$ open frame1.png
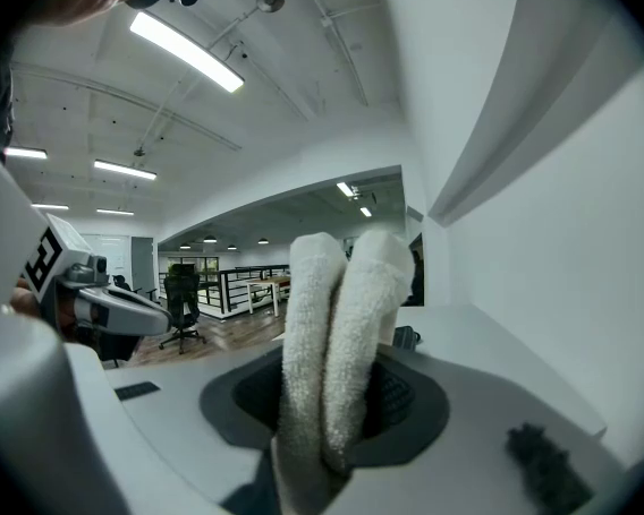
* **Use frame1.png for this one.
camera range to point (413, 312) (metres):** 0.89
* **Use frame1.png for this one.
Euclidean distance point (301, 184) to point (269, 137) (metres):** 1.28
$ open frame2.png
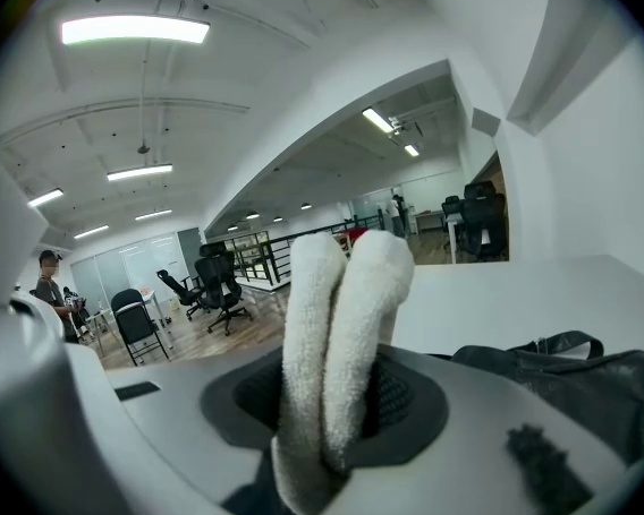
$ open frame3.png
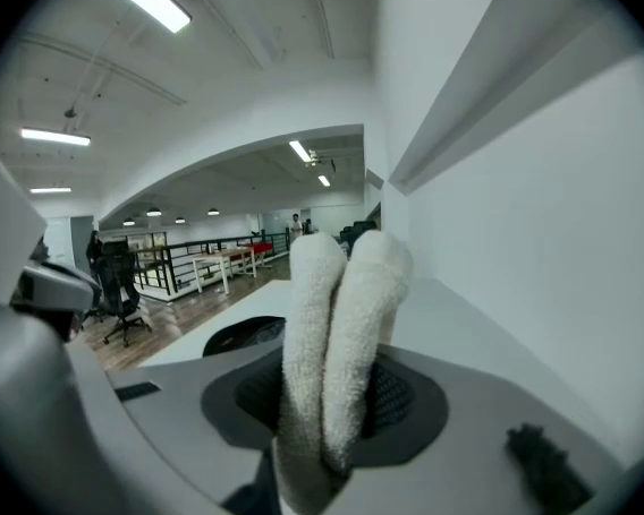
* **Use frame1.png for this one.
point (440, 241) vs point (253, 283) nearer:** point (440, 241)
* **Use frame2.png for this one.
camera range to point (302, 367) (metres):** 0.07
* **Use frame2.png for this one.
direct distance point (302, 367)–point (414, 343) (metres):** 0.29
